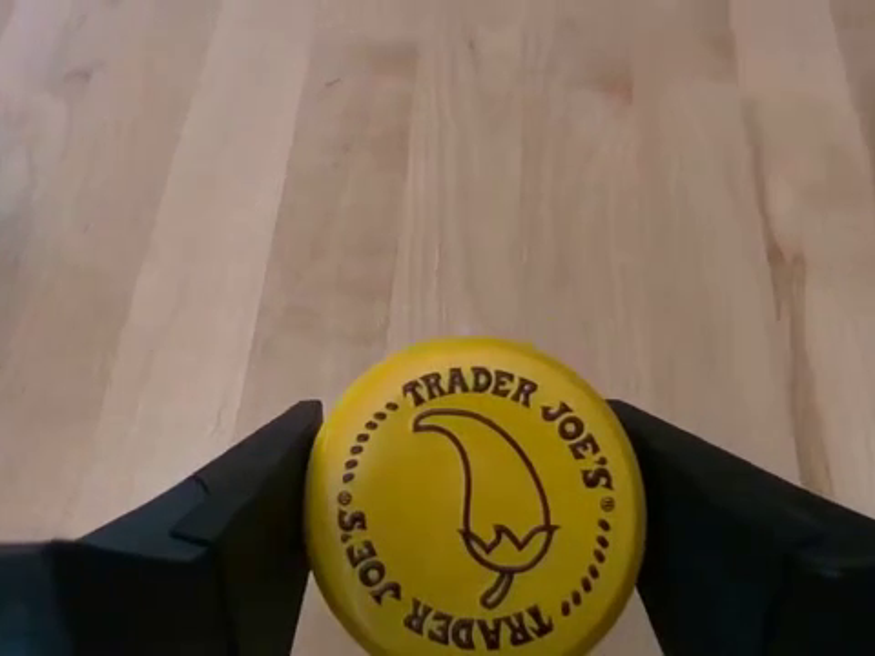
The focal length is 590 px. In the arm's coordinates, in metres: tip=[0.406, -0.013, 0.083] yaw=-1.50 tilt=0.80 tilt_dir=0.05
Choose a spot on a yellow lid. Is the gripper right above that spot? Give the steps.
Yellow lid: pixel (476, 511)
Spot straight below the gripper: (460, 437)
Gap right in the image ≈ 0.000 m
Gap up in the image ≈ -0.017 m
Image right, in the arm's axes = (cos(yaw), sin(yaw)) = (cos(-1.50), sin(-1.50)) = (0.071, -0.997)
Image up, in the arm's axes = (-sin(yaw), cos(yaw)) = (0.997, 0.071)
Move = gap right * image right + gap up * image up = 0.000 * (0.071, -0.997) + (-0.017) * (0.997, 0.071) = (-0.017, -0.001) m
Target = tip + move = (0.406, -0.013) + (-0.017, -0.001) = (0.389, -0.014) m
Distance to move = sqrt((-0.017)^2 + (-0.001)^2) = 0.017 m
Lined up (within 0.02 m)? 0.017 < 0.02, so yes
